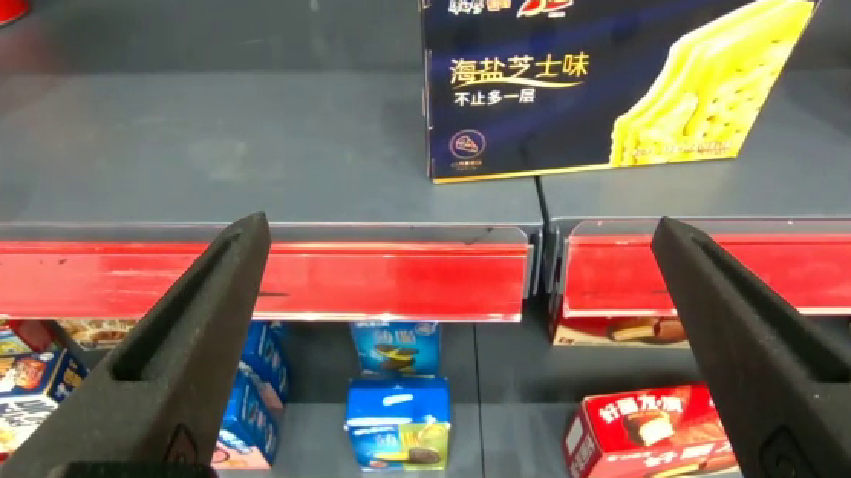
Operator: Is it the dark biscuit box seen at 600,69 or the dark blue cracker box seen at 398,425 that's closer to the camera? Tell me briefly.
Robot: I'd say the dark biscuit box.
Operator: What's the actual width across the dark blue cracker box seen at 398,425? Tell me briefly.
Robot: The dark blue cracker box seen at 398,425: about 3.7 inches.
